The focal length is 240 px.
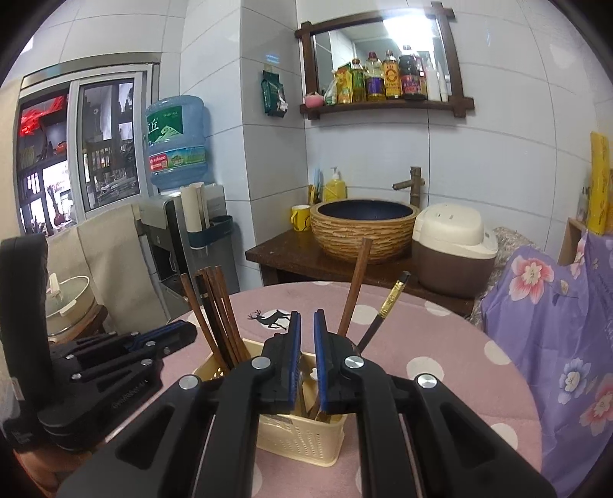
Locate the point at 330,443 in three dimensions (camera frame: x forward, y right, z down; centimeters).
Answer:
(16.3, 2.0, 16.8)

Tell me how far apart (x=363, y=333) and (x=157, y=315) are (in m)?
1.110

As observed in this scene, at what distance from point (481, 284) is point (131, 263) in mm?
1336

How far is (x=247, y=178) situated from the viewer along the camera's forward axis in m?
0.830

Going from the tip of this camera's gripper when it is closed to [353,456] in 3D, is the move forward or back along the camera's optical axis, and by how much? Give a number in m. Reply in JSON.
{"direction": "forward", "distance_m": 0.085}

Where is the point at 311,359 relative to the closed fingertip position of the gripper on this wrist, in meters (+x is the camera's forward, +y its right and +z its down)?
(0.079, 0.003, 0.059)

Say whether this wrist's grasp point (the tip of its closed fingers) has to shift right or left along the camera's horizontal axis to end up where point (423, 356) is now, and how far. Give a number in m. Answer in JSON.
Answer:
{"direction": "right", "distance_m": 0.207}

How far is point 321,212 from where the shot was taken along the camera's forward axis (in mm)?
851

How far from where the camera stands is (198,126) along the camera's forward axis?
76.6 centimetres

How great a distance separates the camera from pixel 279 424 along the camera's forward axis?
6.44 inches

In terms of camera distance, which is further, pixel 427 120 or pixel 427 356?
pixel 427 120

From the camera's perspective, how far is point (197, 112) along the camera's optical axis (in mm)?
739

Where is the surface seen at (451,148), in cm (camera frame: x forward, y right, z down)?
(72.5, 56.9, -43.0)

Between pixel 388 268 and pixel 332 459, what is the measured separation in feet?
1.832

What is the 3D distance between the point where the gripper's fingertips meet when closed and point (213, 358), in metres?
0.143

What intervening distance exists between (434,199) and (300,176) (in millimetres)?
622

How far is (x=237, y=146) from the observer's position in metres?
0.794

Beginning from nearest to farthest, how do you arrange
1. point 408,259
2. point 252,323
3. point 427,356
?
point 427,356, point 252,323, point 408,259

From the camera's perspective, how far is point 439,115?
0.694 metres

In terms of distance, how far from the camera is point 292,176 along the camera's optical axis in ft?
3.400

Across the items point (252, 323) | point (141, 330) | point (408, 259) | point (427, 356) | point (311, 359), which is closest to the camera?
point (311, 359)

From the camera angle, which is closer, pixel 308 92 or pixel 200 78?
pixel 200 78

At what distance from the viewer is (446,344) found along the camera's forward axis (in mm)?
373

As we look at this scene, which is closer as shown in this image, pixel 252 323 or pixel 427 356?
pixel 427 356

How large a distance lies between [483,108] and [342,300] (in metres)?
0.905

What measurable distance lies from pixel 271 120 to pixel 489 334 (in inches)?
41.04

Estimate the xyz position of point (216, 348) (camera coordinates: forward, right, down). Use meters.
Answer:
(0.214, -0.092, 0.092)
